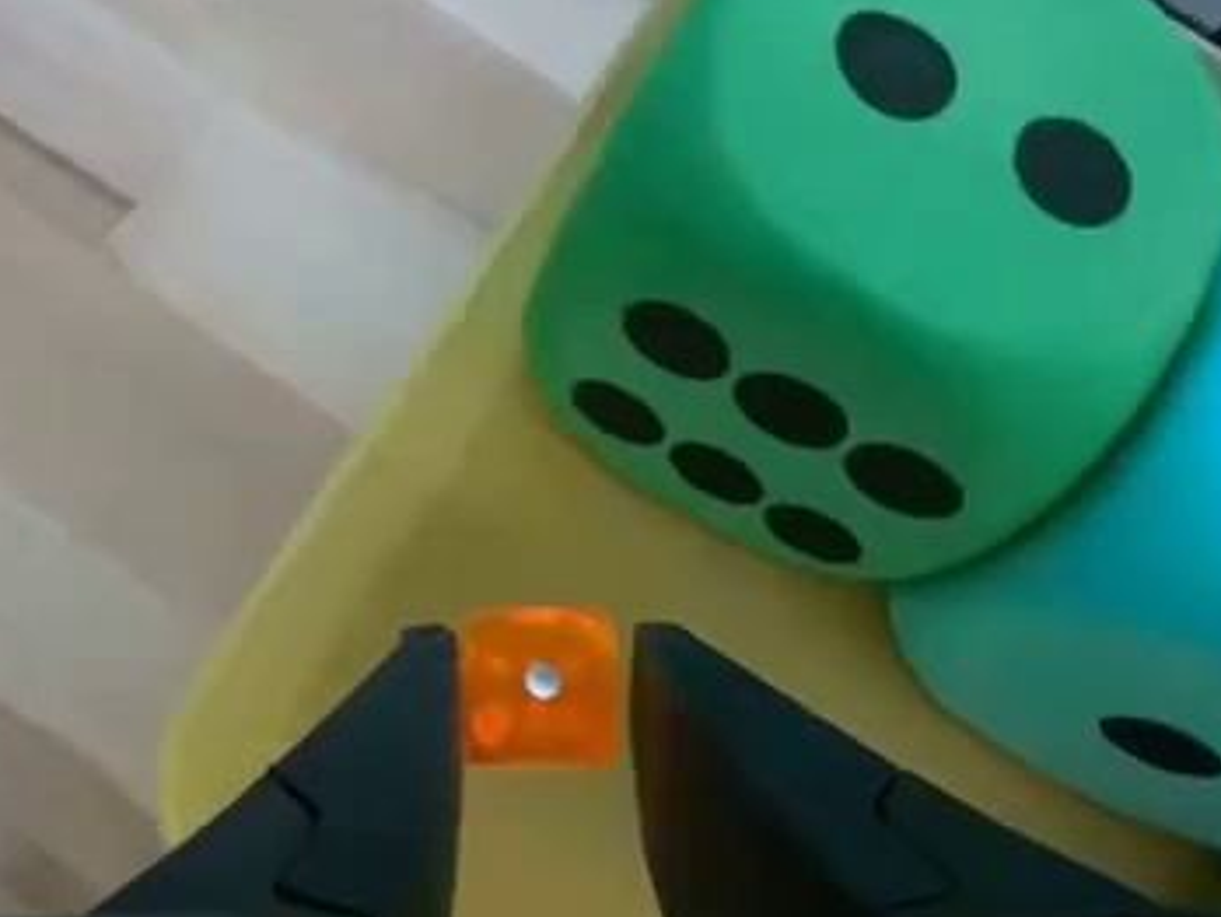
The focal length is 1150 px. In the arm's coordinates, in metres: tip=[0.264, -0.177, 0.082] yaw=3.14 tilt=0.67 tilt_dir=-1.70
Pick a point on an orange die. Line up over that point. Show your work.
Orange die: pixel (540, 656)
Going straight down, the gripper lands at: (569, 693)
Gap right in the picture ~ -0.004 m
Gap up in the picture ~ 0.003 m
Picture right, in the arm's axes = (cos(yaw), sin(yaw)) = (cos(3.14), sin(3.14)) = (-1.000, 0.002)
Picture up, in the arm's axes = (-sin(yaw), cos(yaw)) = (-0.002, -1.000)
Move = gap right * picture right + gap up * picture up = -0.004 * (-1.000, 0.002) + 0.003 * (-0.002, -1.000) = (0.004, -0.003) m
New position = tip + move = (0.264, -0.177) + (0.004, -0.003) = (0.268, -0.180) m
Distance to move = sqrt(0.004**2 + (-0.003)**2) = 0.005 m
Lined up before moving (within 0.02 m)? 0.005 < 0.02, so yes
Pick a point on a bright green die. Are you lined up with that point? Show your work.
Bright green die: pixel (872, 281)
Going straight down, the gripper lands at: (569, 693)
Gap right in the picture ~ 0.042 m
Gap up in the picture ~ 0.053 m
Picture right, in the arm's axes = (cos(yaw), sin(yaw)) = (cos(3.14), sin(3.14)) = (-1.000, 0.002)
Picture up, in the arm's axes = (-sin(yaw), cos(yaw)) = (-0.002, -1.000)
Move = gap right * picture right + gap up * picture up = 0.042 * (-1.000, 0.002) + 0.053 * (-0.002, -1.000) = (-0.042, -0.053) m
New position = tip + move = (0.264, -0.177) + (-0.042, -0.053) = (0.222, -0.230) m
Distance to move = sqrt((-0.042)**2 + (-0.053)**2) = 0.068 m
Lined up (within 0.02 m)? 0.068 >= 0.02, so no
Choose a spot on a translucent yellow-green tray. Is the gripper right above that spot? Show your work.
Translucent yellow-green tray: pixel (470, 516)
Going straight down, the gripper lands at: (569, 693)
Gap right in the picture ~ 0.000 m
Gap up in the picture ~ 0.044 m
Picture right, in the arm's axes = (cos(yaw), sin(yaw)) = (cos(3.14), sin(3.14)) = (-1.000, 0.002)
Picture up, in the arm's axes = (-sin(yaw), cos(yaw)) = (-0.002, -1.000)
Move = gap right * picture right + gap up * picture up = 0.000 * (-1.000, 0.002) + 0.044 * (-0.002, -1.000) = (0.000, -0.044) m
New position = tip + move = (0.264, -0.177) + (0.000, -0.044) = (0.264, -0.221) m
Distance to move = sqrt(0.000**2 + (-0.044)**2) = 0.044 m
Lined up (within 0.02 m)? 0.044 >= 0.02, so no
